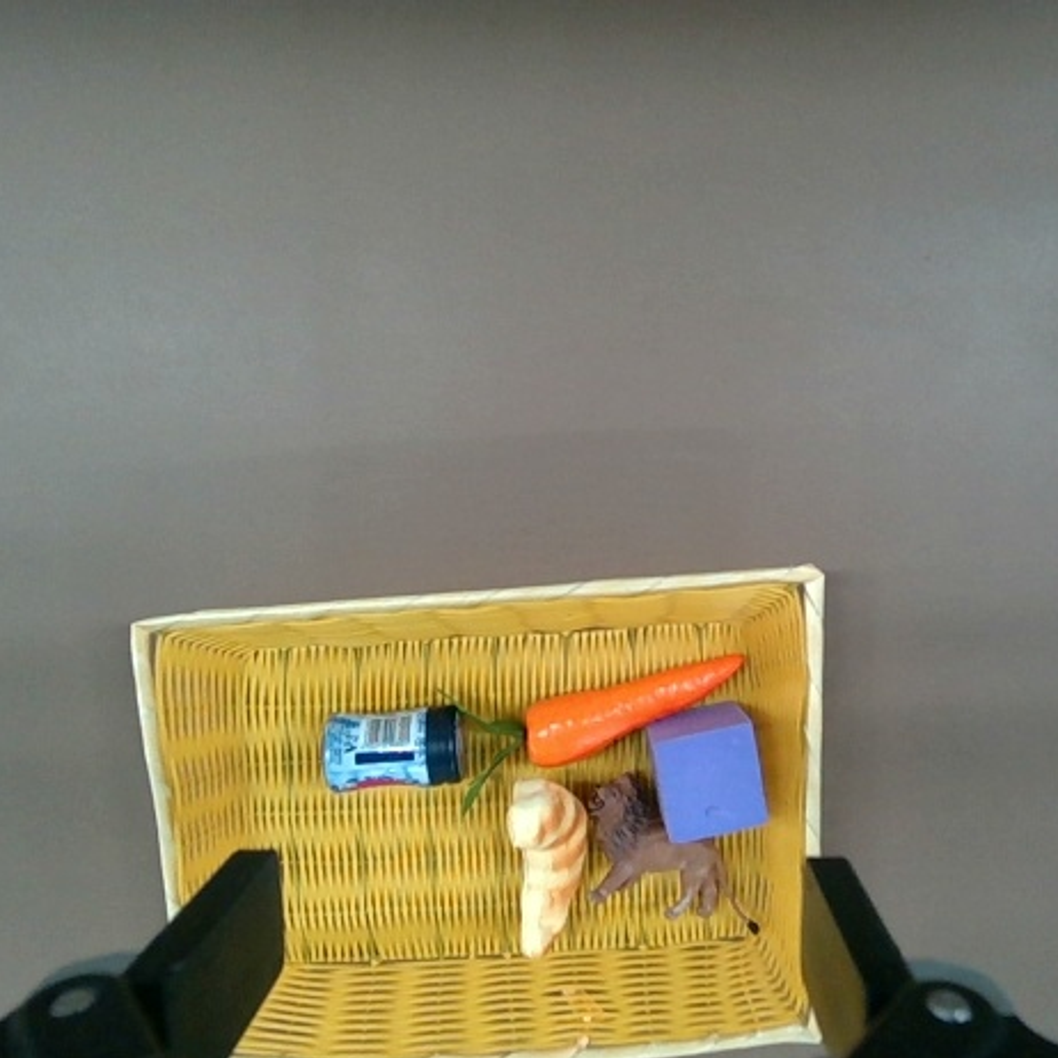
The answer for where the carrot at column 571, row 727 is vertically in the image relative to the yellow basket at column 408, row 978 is up.
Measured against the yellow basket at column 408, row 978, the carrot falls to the right in the image.
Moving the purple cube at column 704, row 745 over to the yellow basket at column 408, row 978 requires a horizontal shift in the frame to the left.
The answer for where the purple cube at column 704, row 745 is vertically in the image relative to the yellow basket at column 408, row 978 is up.
